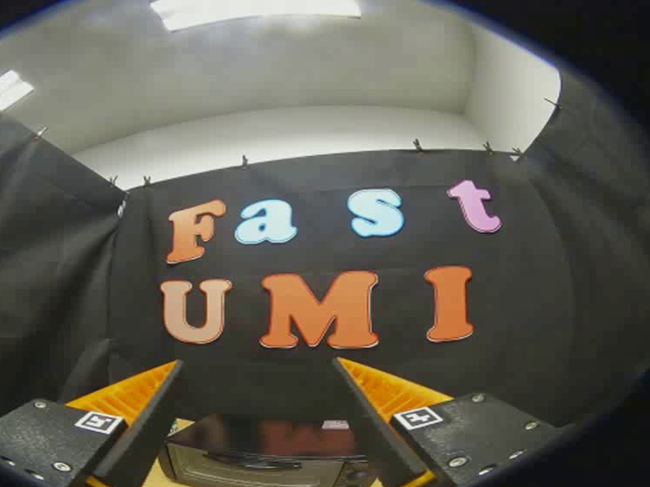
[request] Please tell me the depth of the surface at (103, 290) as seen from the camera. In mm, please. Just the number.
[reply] 846
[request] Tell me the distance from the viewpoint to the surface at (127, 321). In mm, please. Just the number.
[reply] 850
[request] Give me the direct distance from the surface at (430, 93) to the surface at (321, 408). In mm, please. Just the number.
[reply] 2813
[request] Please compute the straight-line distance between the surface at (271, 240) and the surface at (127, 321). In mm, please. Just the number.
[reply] 673
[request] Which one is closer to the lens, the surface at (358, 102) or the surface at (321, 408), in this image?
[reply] surface at (321, 408)
